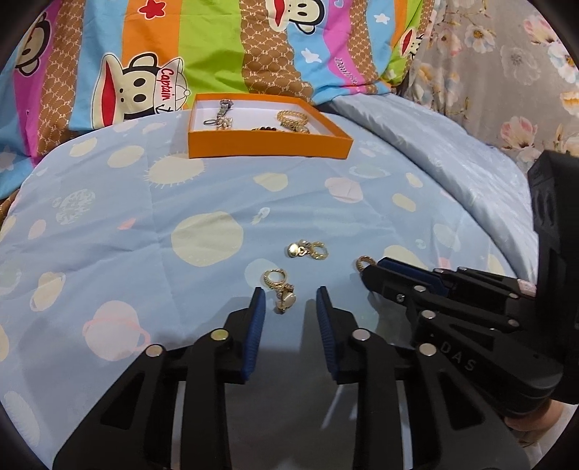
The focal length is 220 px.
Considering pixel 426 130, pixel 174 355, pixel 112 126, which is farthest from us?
pixel 426 130

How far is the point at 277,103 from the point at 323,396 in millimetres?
448

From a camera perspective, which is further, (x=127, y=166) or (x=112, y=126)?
(x=112, y=126)

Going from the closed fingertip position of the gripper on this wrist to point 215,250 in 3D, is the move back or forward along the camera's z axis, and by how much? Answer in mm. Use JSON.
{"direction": "forward", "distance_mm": 20}

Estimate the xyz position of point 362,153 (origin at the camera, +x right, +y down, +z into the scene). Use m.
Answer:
(0.113, -0.126, 0.318)

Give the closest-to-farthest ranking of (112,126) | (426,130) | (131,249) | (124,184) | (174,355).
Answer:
(174,355) < (131,249) < (124,184) < (112,126) < (426,130)

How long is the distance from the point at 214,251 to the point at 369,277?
10.9cm

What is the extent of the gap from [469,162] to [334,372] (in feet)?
2.049

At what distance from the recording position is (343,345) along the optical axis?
7.6 cm

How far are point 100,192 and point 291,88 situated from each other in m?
0.431

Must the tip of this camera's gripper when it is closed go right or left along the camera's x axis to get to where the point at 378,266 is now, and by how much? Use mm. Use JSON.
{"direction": "right", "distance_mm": 60}

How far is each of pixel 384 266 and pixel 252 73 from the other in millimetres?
498

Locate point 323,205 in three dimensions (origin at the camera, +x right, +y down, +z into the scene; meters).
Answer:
(0.032, -0.027, 0.206)

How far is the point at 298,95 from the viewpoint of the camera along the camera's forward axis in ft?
1.422

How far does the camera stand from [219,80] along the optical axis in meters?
0.389

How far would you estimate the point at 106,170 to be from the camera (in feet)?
0.596

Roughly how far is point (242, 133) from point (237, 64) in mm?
327

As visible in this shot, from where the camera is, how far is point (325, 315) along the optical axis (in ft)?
0.320

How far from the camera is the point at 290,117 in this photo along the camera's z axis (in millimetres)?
361

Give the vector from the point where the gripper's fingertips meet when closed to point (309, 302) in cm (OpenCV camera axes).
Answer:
(1.3, 0.9, 0.8)

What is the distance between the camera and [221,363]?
2.60 inches

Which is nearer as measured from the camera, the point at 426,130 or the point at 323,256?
the point at 323,256

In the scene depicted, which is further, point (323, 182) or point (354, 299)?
point (323, 182)

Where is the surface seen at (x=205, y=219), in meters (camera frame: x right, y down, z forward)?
(-0.065, -0.012, 0.166)

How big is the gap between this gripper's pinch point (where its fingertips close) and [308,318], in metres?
0.021

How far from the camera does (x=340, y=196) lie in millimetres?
223

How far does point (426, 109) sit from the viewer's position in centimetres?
76.4
